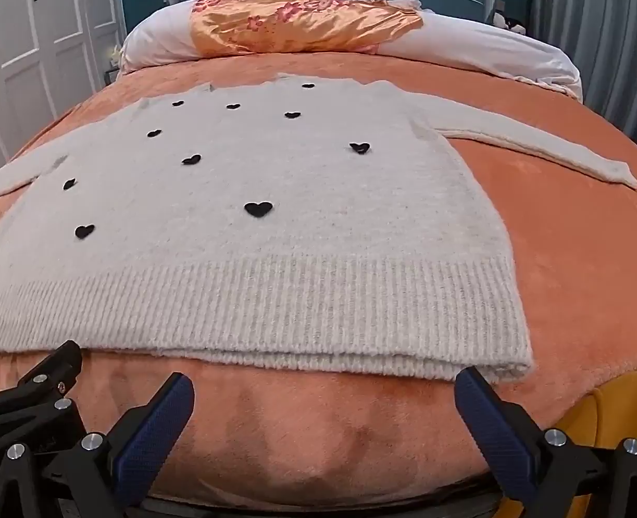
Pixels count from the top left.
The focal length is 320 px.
* **point (97,335) depth:** 13.2cm
* **measured depth of point (311,327):** 13.9cm
* **more distant: point (135,442) or point (308,229):** Point (308,229)
* **distance between point (311,327) and point (97,335):** 11.0cm
* **depth margin point (569,281) over point (115,320):** 4.3cm
* **point (511,126) depth (from camera):** 36.2cm
* **range point (511,126) to point (115,320):** 48.5cm
